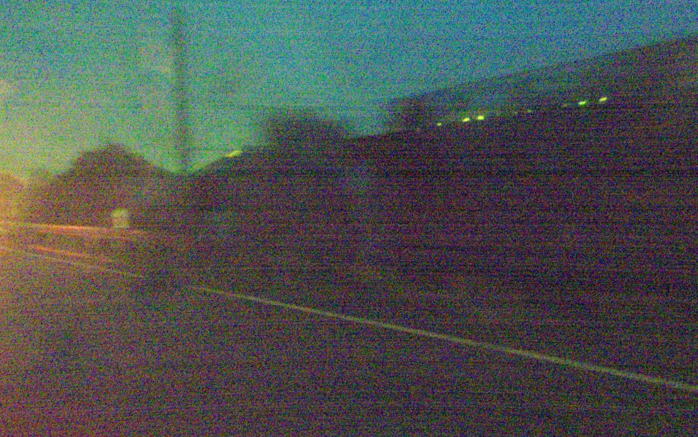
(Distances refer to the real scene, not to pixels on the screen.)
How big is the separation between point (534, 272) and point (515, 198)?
115 cm

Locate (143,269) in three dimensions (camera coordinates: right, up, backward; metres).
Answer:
(-4.96, -1.19, -13.16)

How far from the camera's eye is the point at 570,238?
5991 mm

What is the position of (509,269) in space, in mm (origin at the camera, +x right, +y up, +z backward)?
(1962, -599, -6185)

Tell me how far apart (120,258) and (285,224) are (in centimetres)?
684

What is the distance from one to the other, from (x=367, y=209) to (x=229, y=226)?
4297mm

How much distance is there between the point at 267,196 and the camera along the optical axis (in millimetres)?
10496

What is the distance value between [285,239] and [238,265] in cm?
129

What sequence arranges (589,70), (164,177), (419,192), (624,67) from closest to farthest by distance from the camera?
(624,67) → (589,70) → (419,192) → (164,177)

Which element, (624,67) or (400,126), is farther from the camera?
(400,126)

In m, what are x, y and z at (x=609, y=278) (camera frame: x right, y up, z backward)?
(2.78, -0.63, -5.32)

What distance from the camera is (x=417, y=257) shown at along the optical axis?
7261mm

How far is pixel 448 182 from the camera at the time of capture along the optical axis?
728cm

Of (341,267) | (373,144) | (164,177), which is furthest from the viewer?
(164,177)

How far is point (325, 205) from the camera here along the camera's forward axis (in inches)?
363

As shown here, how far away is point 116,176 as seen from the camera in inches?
685

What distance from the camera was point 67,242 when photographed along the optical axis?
20.1 meters

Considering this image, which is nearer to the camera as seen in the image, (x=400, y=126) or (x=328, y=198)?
(x=400, y=126)

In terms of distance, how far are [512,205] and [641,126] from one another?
1832 mm

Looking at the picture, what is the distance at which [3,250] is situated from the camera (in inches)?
758

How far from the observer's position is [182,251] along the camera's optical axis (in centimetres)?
1467

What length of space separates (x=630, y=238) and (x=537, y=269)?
1080 millimetres

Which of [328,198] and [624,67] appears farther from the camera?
[328,198]
